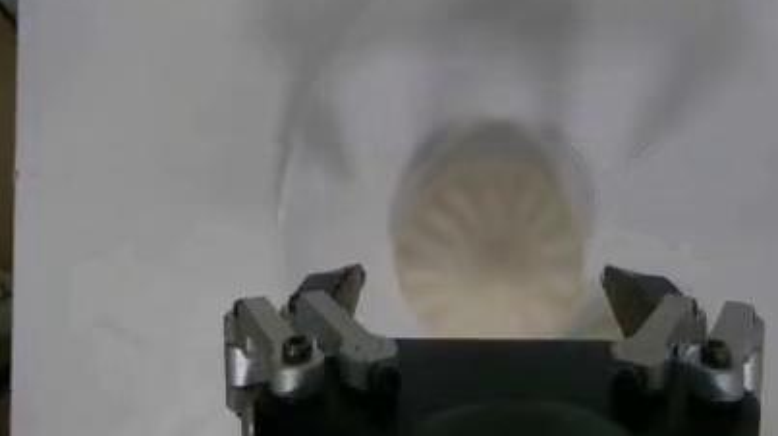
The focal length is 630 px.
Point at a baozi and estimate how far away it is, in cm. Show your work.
Location: (493, 220)
Opposite edges: (392, 230), (582, 230)
Size in the image = 582 − 392 = 190 px
Physical size ≈ 8.5 cm
Distance from the camera = focal length × physical size / size in the image = 630 × 8.5 / 190 = 28.2 cm
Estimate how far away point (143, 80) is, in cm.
27.7
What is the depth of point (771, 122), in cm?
28.4
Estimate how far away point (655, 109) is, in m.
0.28
